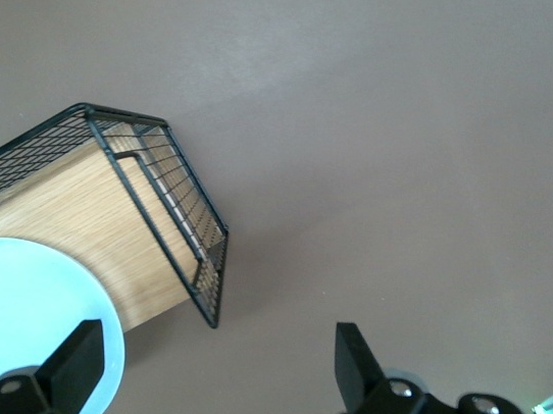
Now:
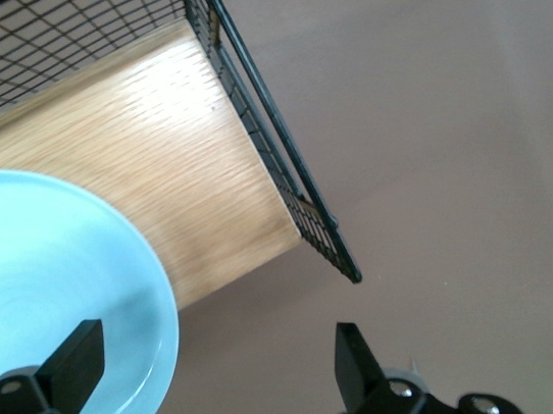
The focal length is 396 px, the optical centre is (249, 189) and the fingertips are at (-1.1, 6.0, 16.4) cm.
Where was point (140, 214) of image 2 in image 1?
[99, 262]
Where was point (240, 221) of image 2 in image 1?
[170, 268]
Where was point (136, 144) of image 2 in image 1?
[94, 213]
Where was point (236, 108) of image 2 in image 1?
[161, 189]
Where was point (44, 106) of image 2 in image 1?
[29, 188]
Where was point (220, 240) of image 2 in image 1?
[157, 280]
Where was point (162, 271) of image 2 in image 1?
[111, 304]
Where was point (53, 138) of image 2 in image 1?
[36, 209]
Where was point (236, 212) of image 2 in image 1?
[167, 261]
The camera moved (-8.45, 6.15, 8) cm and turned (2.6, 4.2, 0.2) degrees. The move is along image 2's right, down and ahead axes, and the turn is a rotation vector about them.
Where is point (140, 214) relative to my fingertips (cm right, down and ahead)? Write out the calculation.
Same point in image 1: (99, 262)
Lens distortion: small
With the camera's turn undone = (99, 262) rotated by (-2.6, -4.2, -0.2) degrees = (63, 284)
Shift in x = 63 - 140 = -77 px
Pixels from centre = 63 - 249 = -186 px
Depth = (focal length * move right - pixels from centre * move ahead) / shift = (396 * (-8.45) - (-186) * 8) / (-77) = (-3346.2 - (-1488)) / (-77) = -1858.2 / (-77) = 24.1 cm
Right of the camera = (x - centre x) * depth / focal length = (140 - 249) * 24.1 / 396 = -6.6 cm
Down from the camera = (y - centre y) * depth / focal length = (214 - 189) * 24.1 / 396 = 1.5 cm
From the fingertips = (right, down, depth) - fingertips = (-6.6, 1.5, 24.1) - (-1.1, 6.0, 16.4) = (-5.5, -4.5, 7.7) cm
Would the fingertips close on that exact spot? no
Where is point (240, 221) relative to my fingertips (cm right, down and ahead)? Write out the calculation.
Same point in image 1: (170, 268)
Lens distortion: small
With the camera's turn undone = (170, 268) rotated by (-2.6, -4.2, -0.2) degrees = (139, 289)
Shift in x = 139 - 240 = -101 px
Pixels from centre = 139 - 249 = -110 px
Depth = (focal length * move right - pixels from centre * move ahead) / shift = (396 * (-8.45) - (-110) * 8) / (-101) = (-3346.2 - (-880)) / (-101) = -2466.2 / (-101) = 24.4 cm
Right of the camera = (x - centre x) * depth / focal length = (240 - 249) * 24.4 / 396 = -0.6 cm
Down from the camera = (y - centre y) * depth / focal length = (221 - 189) * 24.4 / 396 = 2.0 cm
From the fingertips = (right, down, depth) - fingertips = (-0.6, 2.0, 24.4) - (-1.1, 6.0, 16.4) = (0.5, -4.0, 8.0) cm
Would the fingertips close on that exact spot? no
